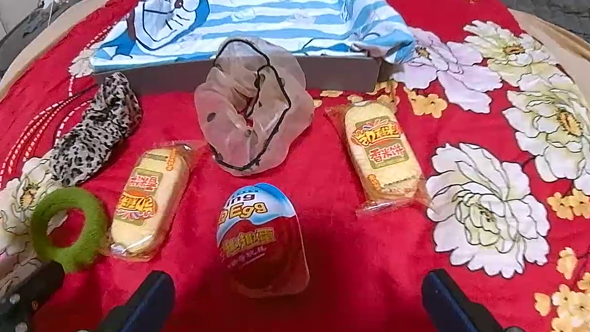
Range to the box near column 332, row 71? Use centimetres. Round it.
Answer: ~25 centimetres.
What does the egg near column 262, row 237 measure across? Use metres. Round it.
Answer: ~0.05 metres.
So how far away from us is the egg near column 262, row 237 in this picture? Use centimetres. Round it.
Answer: ~15 centimetres.
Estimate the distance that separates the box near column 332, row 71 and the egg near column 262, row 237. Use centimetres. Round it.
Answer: ~17 centimetres.
